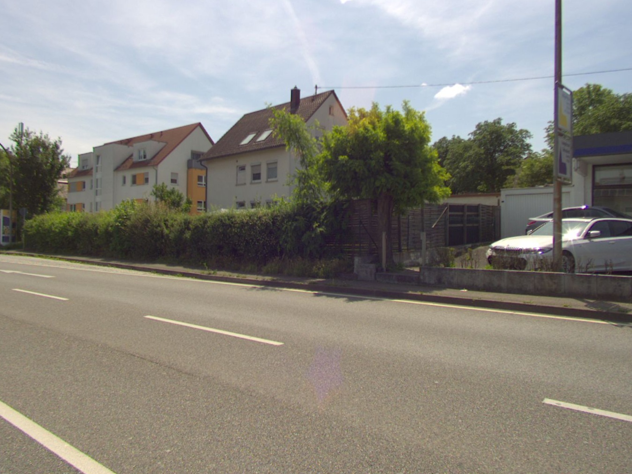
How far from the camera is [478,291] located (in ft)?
32.4

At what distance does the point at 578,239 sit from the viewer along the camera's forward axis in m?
11.1

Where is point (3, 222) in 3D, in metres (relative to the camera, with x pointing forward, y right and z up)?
(35.95, -25.00, 1.10)

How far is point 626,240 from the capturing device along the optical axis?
11668mm

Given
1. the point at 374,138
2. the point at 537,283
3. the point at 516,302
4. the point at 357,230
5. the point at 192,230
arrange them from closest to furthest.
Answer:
the point at 516,302 < the point at 537,283 < the point at 374,138 < the point at 357,230 < the point at 192,230

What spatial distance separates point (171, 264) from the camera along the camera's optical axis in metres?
17.5

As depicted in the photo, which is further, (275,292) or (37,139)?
(37,139)

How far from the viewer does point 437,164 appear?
1229 cm

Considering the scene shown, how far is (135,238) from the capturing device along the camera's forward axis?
63.8ft

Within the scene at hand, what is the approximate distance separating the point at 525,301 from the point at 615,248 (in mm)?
4680

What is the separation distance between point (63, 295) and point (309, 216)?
21.2 feet

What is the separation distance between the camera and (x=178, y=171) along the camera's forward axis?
166 feet

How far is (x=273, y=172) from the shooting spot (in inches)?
1354

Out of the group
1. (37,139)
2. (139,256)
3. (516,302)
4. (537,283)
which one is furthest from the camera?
(37,139)

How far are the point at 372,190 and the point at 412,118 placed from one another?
8.63 feet

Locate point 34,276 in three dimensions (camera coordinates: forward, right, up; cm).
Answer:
(1506, -936, -128)

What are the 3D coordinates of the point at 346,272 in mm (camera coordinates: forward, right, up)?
(12163, 769, -885)

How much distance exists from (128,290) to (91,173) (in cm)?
5251

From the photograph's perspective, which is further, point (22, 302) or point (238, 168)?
point (238, 168)

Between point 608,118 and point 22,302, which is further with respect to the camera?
point 608,118

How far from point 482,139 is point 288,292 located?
38450 millimetres

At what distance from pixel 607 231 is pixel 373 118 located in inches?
242

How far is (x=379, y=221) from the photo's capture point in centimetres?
1244
